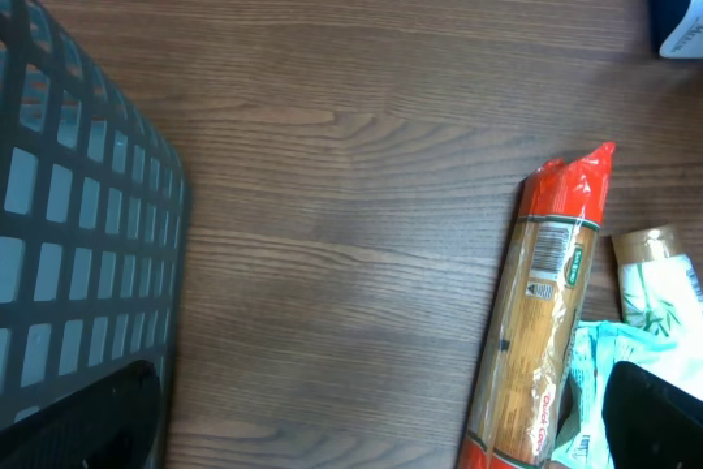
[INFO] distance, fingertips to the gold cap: 330mm
